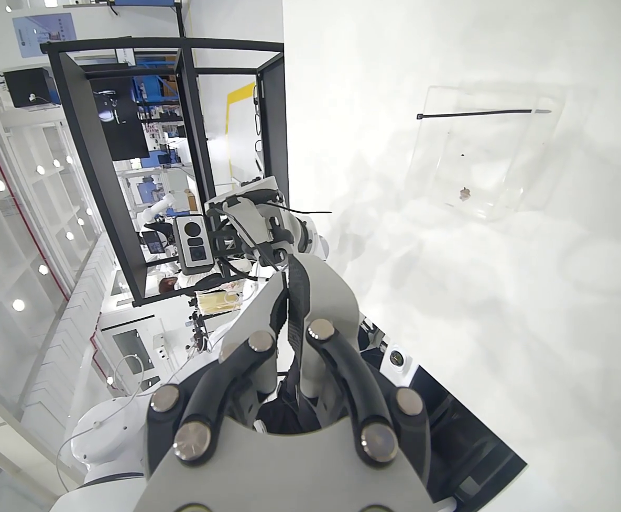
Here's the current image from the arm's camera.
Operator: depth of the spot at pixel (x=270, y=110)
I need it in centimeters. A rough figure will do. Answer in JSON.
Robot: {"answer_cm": 93}
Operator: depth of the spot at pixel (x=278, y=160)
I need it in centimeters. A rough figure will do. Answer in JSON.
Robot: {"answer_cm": 94}
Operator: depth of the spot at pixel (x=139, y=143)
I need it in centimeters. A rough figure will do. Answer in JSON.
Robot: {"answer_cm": 367}
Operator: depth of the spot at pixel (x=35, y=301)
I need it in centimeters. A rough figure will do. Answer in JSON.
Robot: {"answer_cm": 337}
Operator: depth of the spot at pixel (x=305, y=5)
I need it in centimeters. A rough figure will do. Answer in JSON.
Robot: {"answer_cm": 39}
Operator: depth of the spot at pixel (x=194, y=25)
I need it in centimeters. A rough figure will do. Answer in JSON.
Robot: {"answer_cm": 301}
